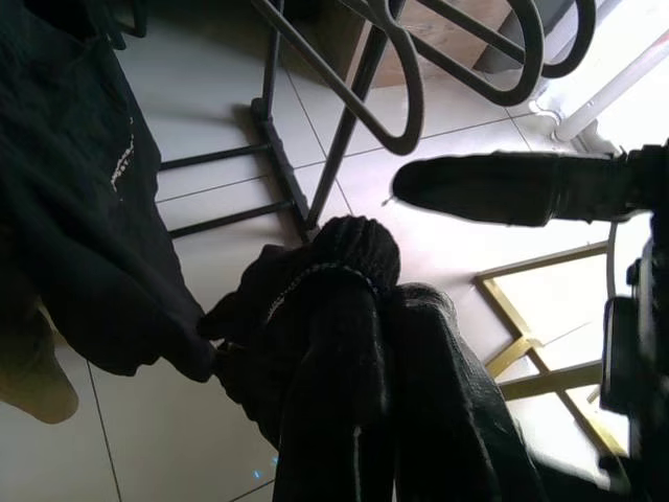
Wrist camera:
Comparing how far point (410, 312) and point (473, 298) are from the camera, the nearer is point (410, 312).
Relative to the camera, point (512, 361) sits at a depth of 92.0 cm.
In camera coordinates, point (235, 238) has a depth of 88.6 cm.
